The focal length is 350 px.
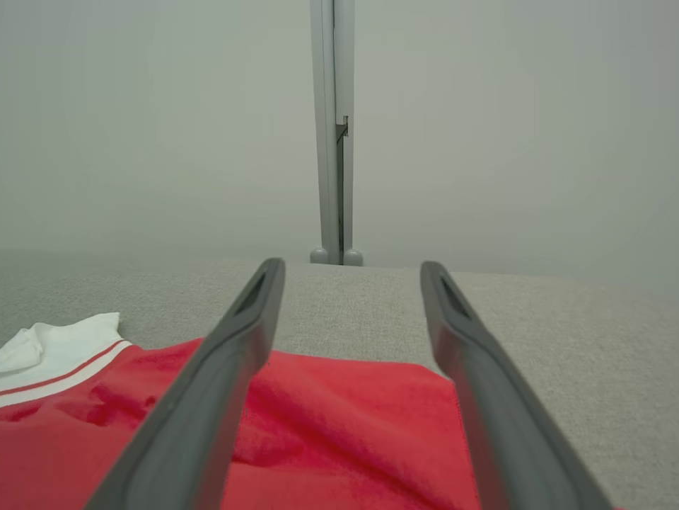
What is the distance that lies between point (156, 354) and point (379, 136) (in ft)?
1.616

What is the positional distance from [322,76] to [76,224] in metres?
0.640

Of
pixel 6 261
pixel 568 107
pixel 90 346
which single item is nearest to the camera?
pixel 90 346

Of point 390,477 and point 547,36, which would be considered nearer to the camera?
point 390,477

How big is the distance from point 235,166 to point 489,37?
48.1 cm

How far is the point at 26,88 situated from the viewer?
0.659 m

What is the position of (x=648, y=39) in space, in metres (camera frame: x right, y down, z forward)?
(0.459, -0.320, 0.467)

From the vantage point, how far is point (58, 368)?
26.1cm

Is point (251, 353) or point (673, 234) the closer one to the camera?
point (251, 353)

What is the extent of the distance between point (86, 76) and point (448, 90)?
0.646 meters

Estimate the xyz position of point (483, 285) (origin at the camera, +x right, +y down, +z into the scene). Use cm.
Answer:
(15.9, 3.4, 37.5)

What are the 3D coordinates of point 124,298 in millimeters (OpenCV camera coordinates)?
(-214, 43, 354)

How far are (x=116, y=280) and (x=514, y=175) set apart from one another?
0.611 meters

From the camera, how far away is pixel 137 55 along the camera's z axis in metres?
0.602

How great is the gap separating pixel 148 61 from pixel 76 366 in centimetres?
55.9

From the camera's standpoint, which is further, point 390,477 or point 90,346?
point 90,346

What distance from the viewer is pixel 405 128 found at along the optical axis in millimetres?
585

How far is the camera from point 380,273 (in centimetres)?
41.6

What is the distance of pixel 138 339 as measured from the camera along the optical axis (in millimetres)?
295

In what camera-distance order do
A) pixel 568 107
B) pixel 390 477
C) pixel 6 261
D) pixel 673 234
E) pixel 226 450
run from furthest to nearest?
1. pixel 673 234
2. pixel 568 107
3. pixel 6 261
4. pixel 390 477
5. pixel 226 450

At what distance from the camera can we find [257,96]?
0.603 m

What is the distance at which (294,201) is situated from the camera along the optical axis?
2.240 feet

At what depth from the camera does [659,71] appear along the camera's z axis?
482 mm
